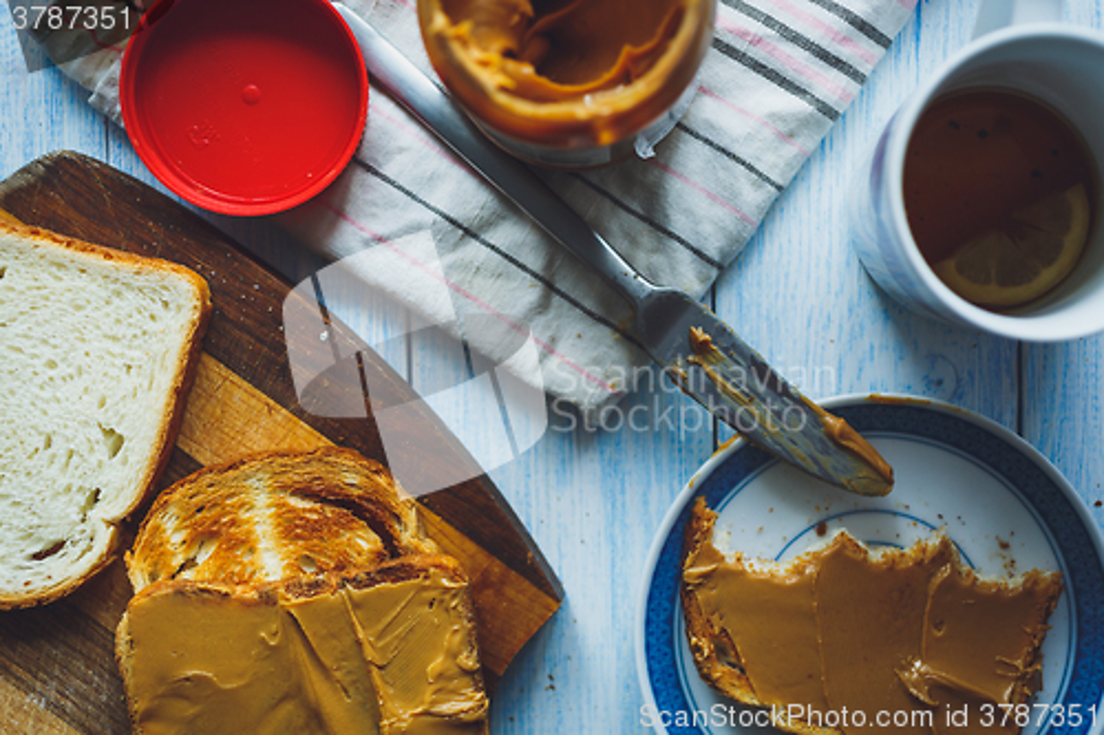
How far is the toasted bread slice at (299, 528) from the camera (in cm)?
47.5
